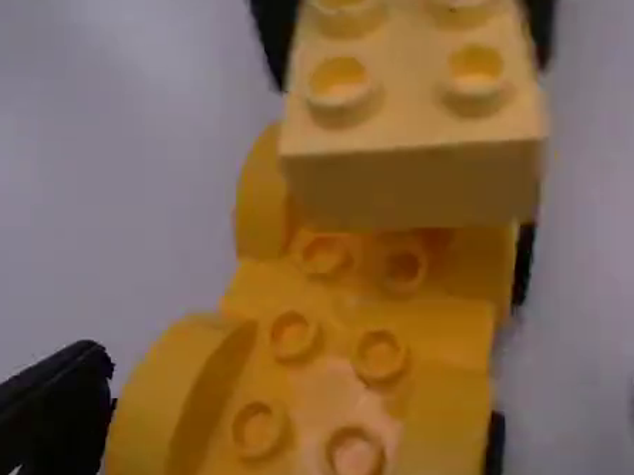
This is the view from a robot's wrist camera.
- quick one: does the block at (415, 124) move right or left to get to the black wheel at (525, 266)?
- right
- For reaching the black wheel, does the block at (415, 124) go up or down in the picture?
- down
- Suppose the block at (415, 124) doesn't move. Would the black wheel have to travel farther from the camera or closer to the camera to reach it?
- closer
